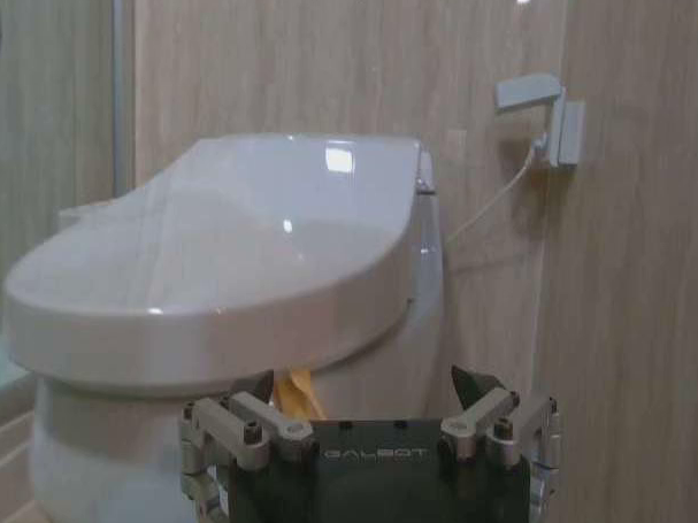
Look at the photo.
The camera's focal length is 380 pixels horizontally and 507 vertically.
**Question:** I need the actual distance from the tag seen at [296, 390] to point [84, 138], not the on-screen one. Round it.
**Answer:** Around 90 centimetres.

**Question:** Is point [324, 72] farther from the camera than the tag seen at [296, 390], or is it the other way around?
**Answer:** Point [324, 72], by depth.

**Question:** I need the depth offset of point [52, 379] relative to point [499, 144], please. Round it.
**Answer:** -53 centimetres, approximately.

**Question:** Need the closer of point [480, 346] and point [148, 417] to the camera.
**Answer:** It's point [148, 417].

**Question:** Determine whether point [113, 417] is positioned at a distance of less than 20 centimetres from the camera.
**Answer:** No

